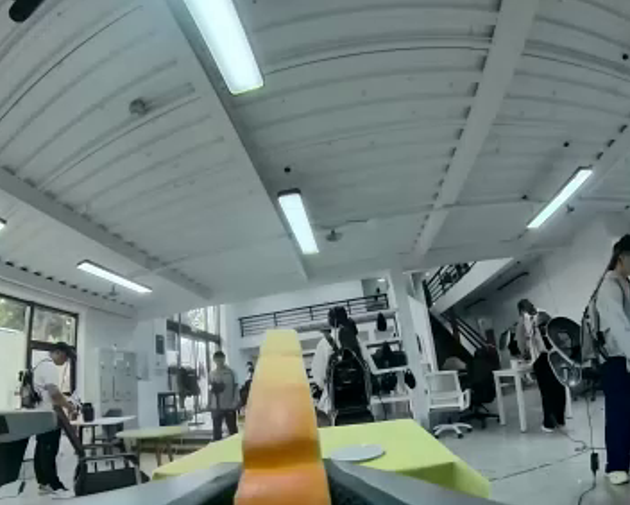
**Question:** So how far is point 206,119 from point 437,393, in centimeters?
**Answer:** 385.3 cm

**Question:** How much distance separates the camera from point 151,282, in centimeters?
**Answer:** 397.7 cm

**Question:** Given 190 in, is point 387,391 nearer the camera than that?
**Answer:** yes

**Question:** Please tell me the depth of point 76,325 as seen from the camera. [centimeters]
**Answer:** 375.8 cm

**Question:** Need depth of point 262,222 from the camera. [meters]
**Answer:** 3.294 m

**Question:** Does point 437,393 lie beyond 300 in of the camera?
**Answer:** no

